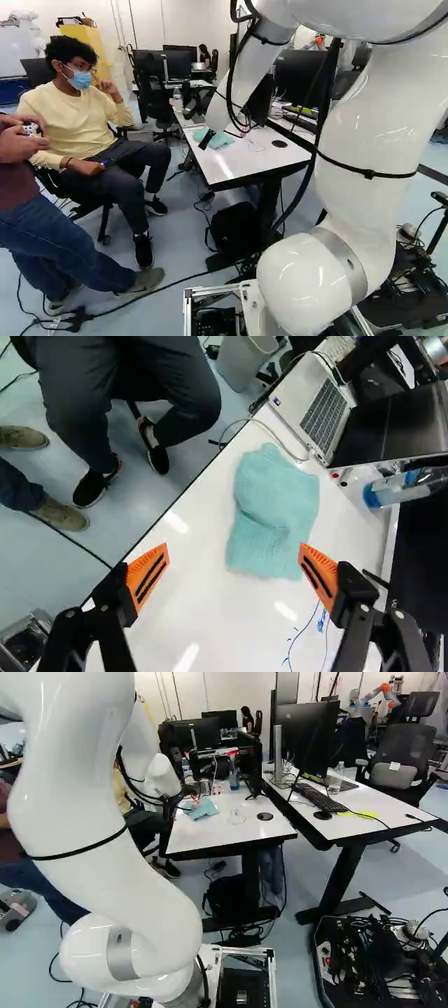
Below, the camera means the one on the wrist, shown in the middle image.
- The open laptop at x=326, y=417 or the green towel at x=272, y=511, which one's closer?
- the green towel
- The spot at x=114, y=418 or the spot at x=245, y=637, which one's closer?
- the spot at x=245, y=637
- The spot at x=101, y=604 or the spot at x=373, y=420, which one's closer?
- the spot at x=101, y=604
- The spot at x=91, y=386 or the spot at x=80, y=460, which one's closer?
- the spot at x=91, y=386
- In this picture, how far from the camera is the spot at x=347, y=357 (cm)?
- 51.7 cm
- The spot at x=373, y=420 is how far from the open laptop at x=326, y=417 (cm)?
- 12.6 cm
